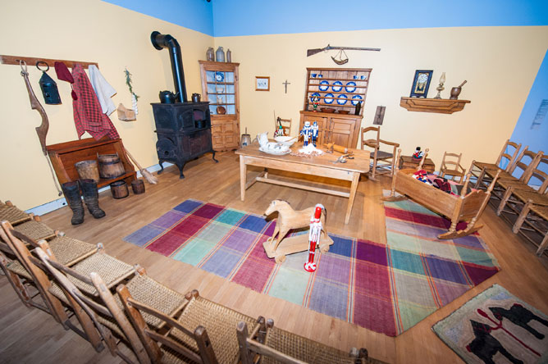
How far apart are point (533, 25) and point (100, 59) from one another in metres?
7.37

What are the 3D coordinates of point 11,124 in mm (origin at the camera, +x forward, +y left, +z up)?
(2754, 3315, 729)

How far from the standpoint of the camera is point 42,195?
314 cm

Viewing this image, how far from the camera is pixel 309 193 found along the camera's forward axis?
4000 mm

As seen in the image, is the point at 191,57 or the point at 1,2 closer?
the point at 1,2

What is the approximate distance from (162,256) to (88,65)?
3.22 metres

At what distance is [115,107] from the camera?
12.2 feet

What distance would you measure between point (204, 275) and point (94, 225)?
1825 millimetres

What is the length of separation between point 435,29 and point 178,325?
602 centimetres

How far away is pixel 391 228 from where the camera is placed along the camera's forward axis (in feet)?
9.95

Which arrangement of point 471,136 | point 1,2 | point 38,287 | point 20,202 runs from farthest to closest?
point 471,136 → point 20,202 → point 1,2 → point 38,287

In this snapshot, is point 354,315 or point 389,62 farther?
point 389,62

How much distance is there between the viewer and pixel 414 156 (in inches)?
176

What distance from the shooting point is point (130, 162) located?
403 cm

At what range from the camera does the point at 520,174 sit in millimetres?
4672

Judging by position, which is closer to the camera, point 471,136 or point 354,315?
point 354,315

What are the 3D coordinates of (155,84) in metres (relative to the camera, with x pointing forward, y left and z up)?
(4.50, 2.44, 2.00)

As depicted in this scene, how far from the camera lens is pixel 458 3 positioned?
404 cm

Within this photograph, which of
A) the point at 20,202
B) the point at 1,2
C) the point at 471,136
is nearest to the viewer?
the point at 1,2

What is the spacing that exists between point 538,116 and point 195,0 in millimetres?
7551

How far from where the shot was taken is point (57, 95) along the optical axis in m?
3.01

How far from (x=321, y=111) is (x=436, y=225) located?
11.3ft

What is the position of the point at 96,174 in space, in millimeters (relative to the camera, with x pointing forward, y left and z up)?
(3309, 2690, 118)
